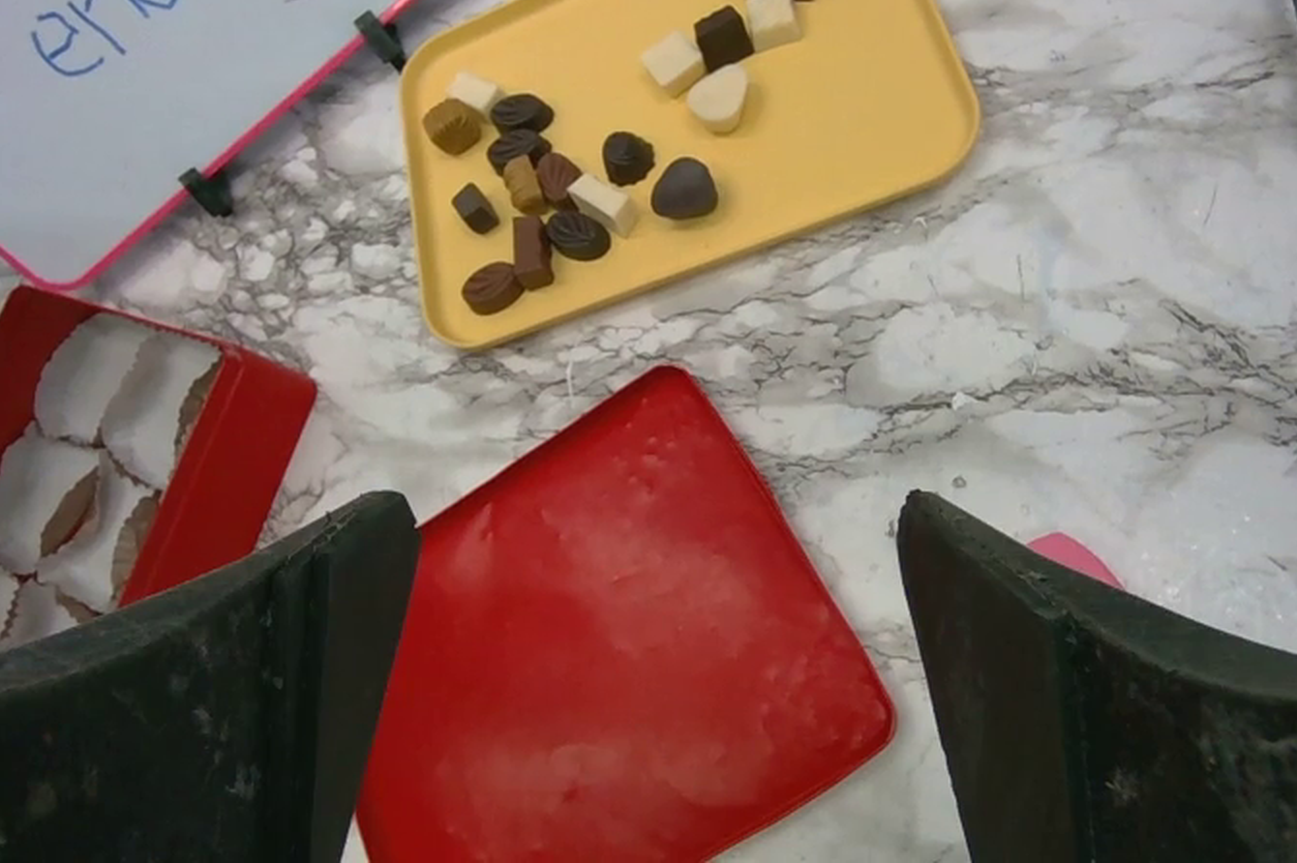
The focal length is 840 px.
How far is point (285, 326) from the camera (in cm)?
51.5
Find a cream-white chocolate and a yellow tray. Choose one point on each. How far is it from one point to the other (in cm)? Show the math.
Cream-white chocolate: at (674, 60), depth ~ 45.3 cm
Yellow tray: at (856, 132), depth ~ 42.3 cm
Offset in the image plane ~ 10.4 cm
Depth offset = 45.3 - 42.3 = 3.0 cm
Straight-line distance = sqrt(offset in the image plane**2 + depth offset**2) = sqrt(10.4**2 + 3.0**2) = 10.8 cm
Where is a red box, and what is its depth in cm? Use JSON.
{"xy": [246, 428], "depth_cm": 45.2}
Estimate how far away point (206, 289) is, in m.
0.55
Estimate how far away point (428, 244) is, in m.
0.49
